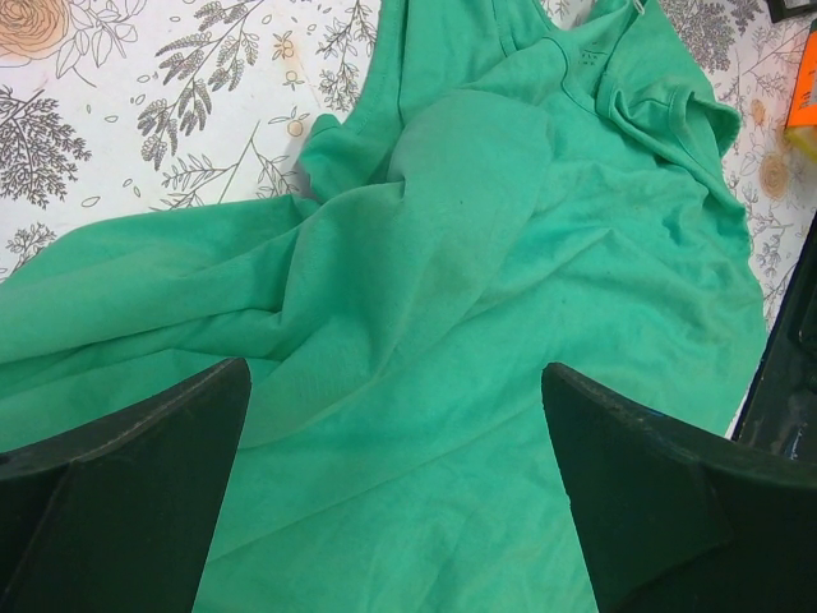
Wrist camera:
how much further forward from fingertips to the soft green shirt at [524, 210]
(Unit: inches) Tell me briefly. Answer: Approximately 4.2 inches.
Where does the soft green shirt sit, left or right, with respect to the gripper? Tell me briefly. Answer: right
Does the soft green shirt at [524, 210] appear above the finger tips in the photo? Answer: Yes.
